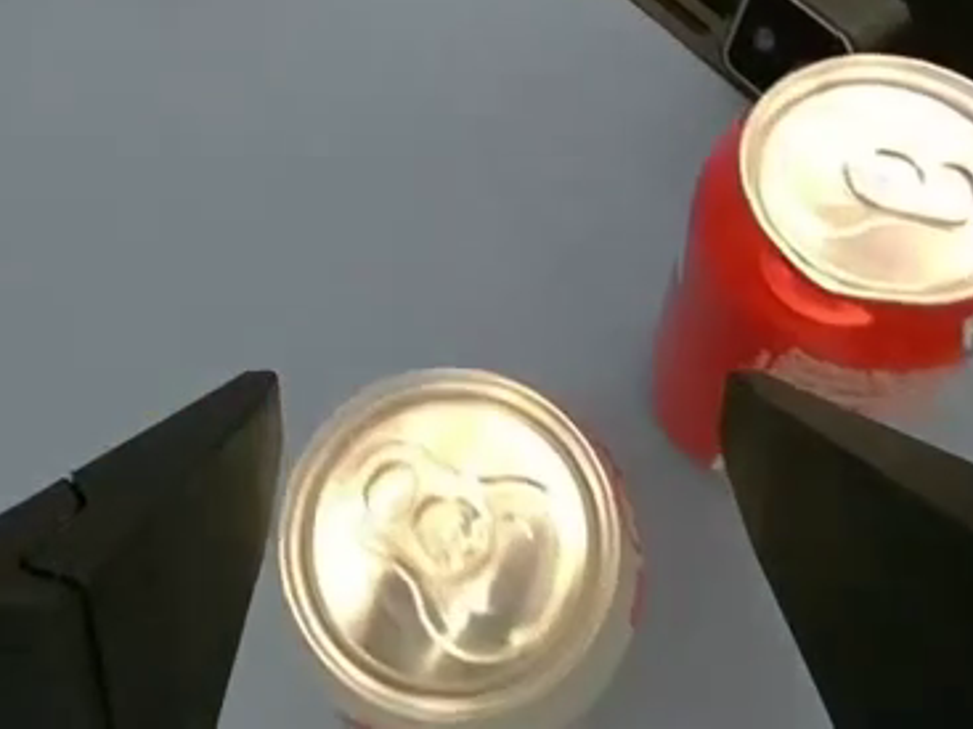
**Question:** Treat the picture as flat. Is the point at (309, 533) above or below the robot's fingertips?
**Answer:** below

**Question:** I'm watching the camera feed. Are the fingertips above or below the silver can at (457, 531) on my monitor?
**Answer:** above

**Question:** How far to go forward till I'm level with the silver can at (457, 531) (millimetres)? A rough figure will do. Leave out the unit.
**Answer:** 18

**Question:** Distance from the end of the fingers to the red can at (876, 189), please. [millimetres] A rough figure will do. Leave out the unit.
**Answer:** 98

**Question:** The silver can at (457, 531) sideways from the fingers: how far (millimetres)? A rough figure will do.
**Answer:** 5 to the left

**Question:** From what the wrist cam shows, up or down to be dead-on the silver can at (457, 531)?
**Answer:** down

